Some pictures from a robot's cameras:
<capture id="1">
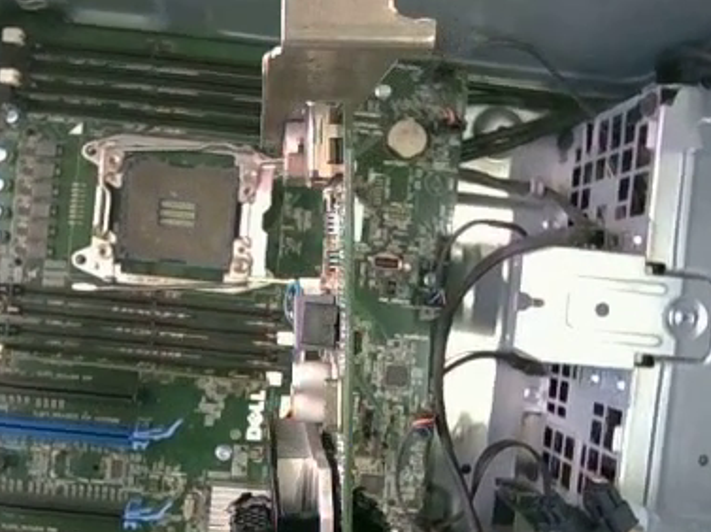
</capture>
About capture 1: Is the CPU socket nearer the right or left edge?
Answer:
left
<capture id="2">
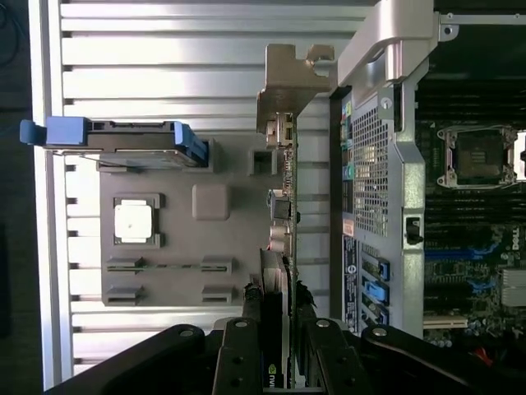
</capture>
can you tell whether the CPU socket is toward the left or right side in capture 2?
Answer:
right
